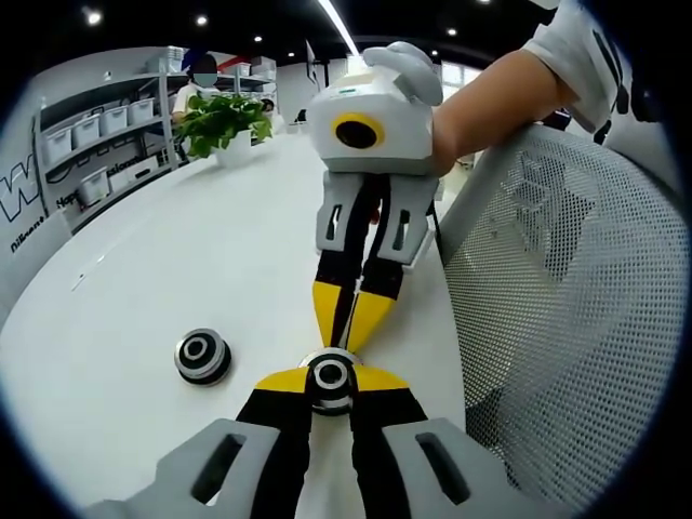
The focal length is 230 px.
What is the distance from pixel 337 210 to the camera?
16.0cm

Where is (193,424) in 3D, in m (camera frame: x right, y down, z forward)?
(-0.097, 0.106, 0.098)

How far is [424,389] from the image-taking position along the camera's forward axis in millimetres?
126

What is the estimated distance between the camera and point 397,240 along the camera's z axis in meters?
0.14

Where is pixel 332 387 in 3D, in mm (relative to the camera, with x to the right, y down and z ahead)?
(-4, 68, 112)

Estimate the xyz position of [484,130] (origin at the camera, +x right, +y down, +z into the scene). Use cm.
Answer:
(15.3, -14.1, 17.6)

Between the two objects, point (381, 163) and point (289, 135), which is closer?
point (381, 163)

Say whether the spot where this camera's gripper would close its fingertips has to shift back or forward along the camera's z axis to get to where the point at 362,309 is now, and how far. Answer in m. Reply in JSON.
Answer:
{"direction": "forward", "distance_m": 0.021}

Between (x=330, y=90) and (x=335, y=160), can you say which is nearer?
(x=330, y=90)

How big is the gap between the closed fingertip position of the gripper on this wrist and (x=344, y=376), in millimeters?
5

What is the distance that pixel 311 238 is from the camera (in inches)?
10.83

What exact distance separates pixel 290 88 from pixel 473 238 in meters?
5.83

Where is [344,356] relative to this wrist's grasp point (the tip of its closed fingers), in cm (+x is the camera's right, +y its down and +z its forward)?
(-0.1, -0.2, 1.7)

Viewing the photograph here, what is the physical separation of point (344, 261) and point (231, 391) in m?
0.12

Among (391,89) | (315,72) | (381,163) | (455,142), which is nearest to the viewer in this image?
(391,89)

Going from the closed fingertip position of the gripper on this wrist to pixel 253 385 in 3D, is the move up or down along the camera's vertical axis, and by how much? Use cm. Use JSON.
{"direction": "down", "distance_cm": 2.3}

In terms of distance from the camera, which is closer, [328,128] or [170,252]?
[328,128]

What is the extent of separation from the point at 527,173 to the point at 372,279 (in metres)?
0.20

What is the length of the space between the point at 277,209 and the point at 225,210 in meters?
0.10

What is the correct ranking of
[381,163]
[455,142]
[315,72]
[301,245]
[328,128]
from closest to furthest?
1. [328,128]
2. [381,163]
3. [455,142]
4. [301,245]
5. [315,72]

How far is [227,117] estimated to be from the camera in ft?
1.87

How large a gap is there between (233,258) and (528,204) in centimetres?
32.1

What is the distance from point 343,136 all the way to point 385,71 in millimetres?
48

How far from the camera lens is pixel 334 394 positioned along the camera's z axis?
4.42 inches

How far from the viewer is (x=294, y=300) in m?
0.19

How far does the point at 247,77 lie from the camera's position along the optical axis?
2.49 m

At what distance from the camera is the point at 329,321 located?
145 millimetres
